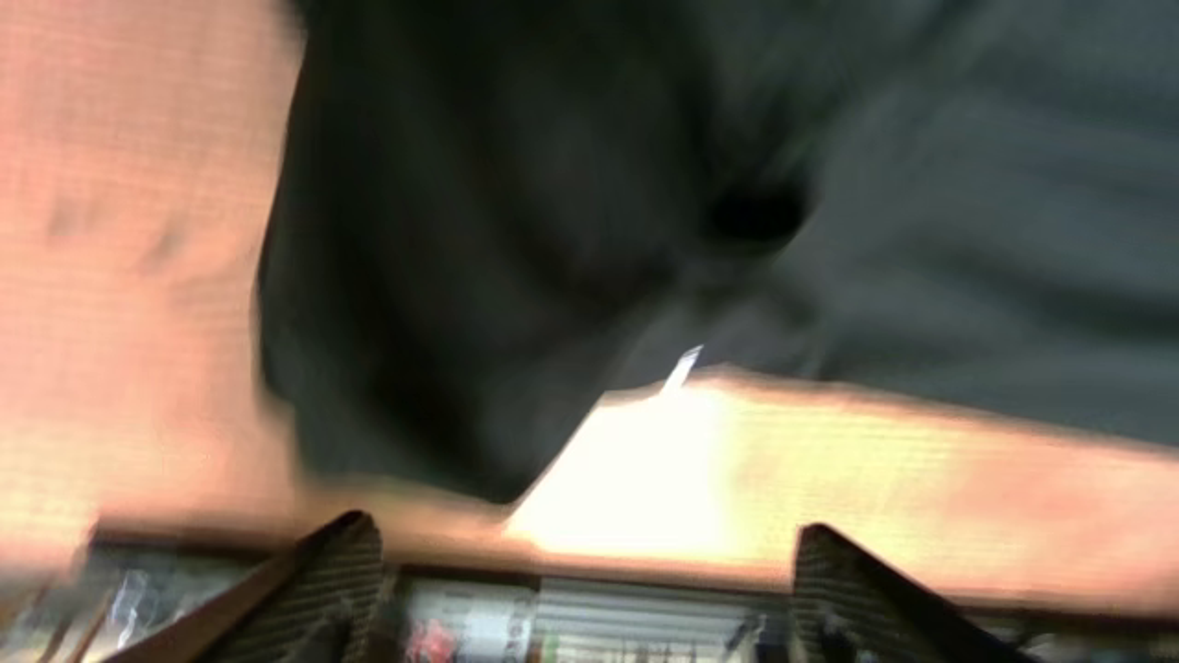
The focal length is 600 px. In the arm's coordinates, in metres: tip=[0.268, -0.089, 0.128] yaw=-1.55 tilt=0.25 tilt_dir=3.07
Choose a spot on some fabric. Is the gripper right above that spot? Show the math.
Fabric: pixel (566, 162)
Going straight down, the gripper lands at: (600, 170)
Error right in the image ≈ -0.011 m
Error up in the image ≈ 0.002 m
Image right, in the arm's axes = (cos(yaw), sin(yaw)) = (cos(-1.55), sin(-1.55)) = (0.021, -1.000)
Image up, in the arm's axes = (-sin(yaw), cos(yaw)) = (1.000, 0.021)
Move = error right × image right + error up × image up = -0.011 × (0.021, -1.000) + 0.002 × (1.000, 0.021) = (0.002, 0.011) m
Target = tip + move = (0.268, -0.089) + (0.002, 0.011) = (0.270, -0.078) m
Distance to move = √(0.002² + 0.011²) = 0.011 m
Lined up (within 0.02 m)? 0.011 < 0.02, so yes
